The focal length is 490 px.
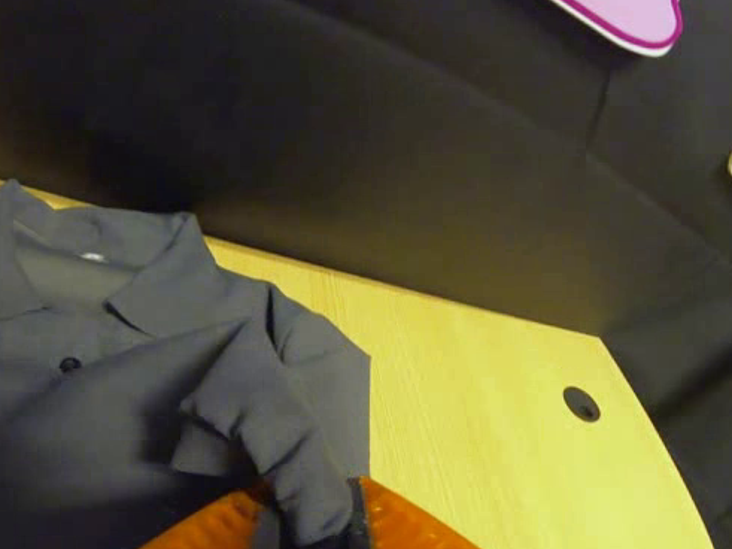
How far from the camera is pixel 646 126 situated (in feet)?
1.012

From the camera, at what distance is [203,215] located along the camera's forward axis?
36.3 centimetres

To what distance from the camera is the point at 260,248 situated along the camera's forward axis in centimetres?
40.4

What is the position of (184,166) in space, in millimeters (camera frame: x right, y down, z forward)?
(-129, -88, 316)

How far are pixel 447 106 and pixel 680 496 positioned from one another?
49.9cm

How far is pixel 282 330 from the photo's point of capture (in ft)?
1.018

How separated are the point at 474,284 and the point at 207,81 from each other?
0.320 meters

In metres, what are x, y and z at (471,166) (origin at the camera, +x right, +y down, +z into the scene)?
(0.078, -0.089, 0.333)

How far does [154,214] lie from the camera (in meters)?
0.355

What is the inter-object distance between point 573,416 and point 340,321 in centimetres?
25.1

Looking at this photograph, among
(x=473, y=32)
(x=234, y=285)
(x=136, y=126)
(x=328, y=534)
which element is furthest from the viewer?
(x=234, y=285)

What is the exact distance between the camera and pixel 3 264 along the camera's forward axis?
0.251 meters

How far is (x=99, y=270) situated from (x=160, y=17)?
0.193m

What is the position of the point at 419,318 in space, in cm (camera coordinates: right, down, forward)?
(5.0, 4.6, 44.0)

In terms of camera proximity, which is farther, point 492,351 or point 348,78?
point 492,351

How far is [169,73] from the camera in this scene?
0.249 meters

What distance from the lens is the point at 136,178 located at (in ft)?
1.050

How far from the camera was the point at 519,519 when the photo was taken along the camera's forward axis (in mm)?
291

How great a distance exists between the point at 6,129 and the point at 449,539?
1.241 ft

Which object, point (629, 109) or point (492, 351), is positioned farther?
point (492, 351)

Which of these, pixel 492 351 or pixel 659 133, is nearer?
pixel 659 133

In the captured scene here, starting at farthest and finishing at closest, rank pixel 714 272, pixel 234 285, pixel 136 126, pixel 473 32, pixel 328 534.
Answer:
pixel 714 272 > pixel 234 285 > pixel 136 126 > pixel 473 32 > pixel 328 534

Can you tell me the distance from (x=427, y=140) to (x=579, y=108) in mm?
114
